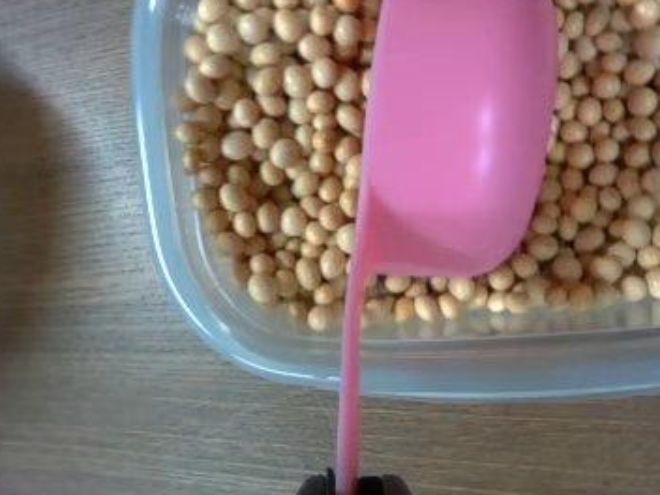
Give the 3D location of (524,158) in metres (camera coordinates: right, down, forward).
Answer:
(0.035, -0.016, 0.109)

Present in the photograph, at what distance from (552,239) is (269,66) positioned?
7.9 centimetres

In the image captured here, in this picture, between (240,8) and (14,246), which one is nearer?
(240,8)

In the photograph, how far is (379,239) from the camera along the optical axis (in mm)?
113

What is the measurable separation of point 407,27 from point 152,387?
0.18 meters

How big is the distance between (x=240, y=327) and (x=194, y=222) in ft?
0.09

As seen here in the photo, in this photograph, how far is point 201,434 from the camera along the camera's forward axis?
22.8 centimetres

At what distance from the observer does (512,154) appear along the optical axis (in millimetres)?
108

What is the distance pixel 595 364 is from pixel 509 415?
0.08 meters

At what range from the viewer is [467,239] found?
0.371ft

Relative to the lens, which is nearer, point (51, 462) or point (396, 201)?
point (396, 201)

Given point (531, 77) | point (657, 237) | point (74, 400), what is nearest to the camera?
point (531, 77)

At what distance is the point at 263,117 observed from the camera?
0.14 metres

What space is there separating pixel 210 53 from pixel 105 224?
11.8 cm

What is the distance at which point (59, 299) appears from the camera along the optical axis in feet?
0.81

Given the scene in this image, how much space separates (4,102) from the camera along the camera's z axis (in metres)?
0.25

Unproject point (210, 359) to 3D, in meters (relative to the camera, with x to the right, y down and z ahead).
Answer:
(-0.044, 0.042, 0.226)

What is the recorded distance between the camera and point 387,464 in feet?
0.67

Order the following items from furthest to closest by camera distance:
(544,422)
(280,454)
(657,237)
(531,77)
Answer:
1. (280,454)
2. (544,422)
3. (657,237)
4. (531,77)

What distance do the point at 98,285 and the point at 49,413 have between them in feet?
0.20

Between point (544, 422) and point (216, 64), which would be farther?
point (544, 422)

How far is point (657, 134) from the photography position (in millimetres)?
143

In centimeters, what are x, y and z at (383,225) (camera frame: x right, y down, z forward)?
(1.0, -0.4, 11.1)
